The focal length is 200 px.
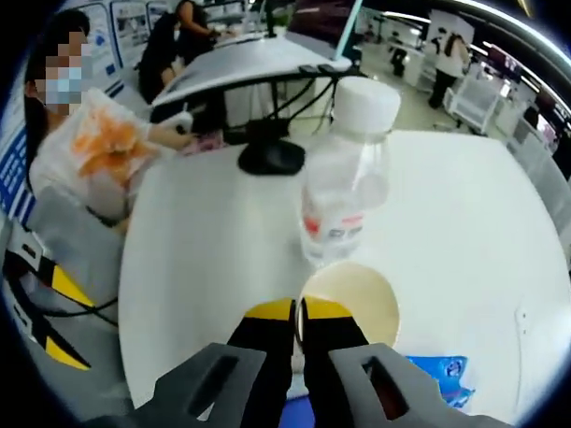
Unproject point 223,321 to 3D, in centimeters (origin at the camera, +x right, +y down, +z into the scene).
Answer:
(-6.3, 10.9, 17.3)

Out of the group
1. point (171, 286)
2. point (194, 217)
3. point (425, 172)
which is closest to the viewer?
point (171, 286)

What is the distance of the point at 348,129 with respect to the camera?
8.5 centimetres

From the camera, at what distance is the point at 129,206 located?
0.400m

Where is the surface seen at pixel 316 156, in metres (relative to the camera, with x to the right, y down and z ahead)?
(0.018, -0.034, 0.114)

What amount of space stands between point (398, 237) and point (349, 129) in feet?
0.613

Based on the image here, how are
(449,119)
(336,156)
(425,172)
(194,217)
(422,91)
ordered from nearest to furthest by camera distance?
1. (336,156)
2. (194,217)
3. (425,172)
4. (449,119)
5. (422,91)

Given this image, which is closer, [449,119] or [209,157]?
[209,157]

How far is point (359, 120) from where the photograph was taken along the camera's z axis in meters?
0.077

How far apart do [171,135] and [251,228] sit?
541 millimetres

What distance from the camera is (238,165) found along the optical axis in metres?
0.293

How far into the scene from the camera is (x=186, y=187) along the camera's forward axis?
27.6 centimetres

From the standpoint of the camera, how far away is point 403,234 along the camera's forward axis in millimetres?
220

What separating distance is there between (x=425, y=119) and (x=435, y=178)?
2399 millimetres

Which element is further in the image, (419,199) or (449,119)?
(449,119)

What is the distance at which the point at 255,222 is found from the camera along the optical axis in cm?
23.7

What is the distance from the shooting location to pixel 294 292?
0.189 m

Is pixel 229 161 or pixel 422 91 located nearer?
pixel 229 161

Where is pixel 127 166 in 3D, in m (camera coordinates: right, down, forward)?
(-0.425, -0.122, 0.394)

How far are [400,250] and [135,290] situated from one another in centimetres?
33.6

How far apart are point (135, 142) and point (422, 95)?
3.799 m

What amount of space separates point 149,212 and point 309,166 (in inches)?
10.32

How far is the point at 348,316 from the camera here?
0.262 feet
